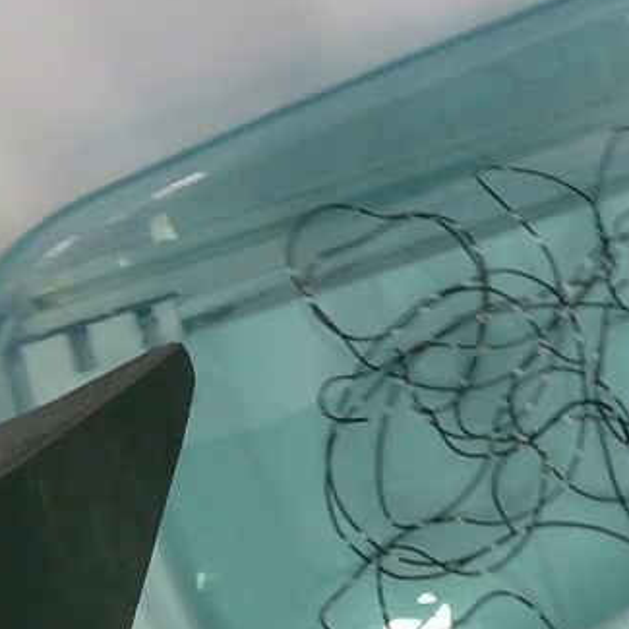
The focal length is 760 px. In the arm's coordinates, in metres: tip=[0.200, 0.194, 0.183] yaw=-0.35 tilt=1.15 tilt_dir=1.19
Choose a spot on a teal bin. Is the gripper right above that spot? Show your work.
Teal bin: pixel (411, 273)
Going straight down, the gripper lands at: (385, 424)
Error right in the picture ≈ 0.010 m
Error up in the picture ≈ 0.065 m
Picture right, in the arm's axes = (cos(yaw), sin(yaw)) = (cos(-0.35), sin(-0.35)) = (0.939, -0.343)
Picture up, in the arm's axes = (-sin(yaw), cos(yaw)) = (0.343, 0.939)
Move = error right * picture right + error up * picture up = 0.010 * (0.939, -0.343) + 0.065 * (0.343, 0.939) = (0.032, 0.058) m
Target = tip + move = (0.200, 0.194) + (0.032, 0.058) = (0.232, 0.252) m
Length of the move = sqrt(0.032^2 + 0.058^2) = 0.066 m
Lined up (within 0.02 m)? 0.066 >= 0.02, so no
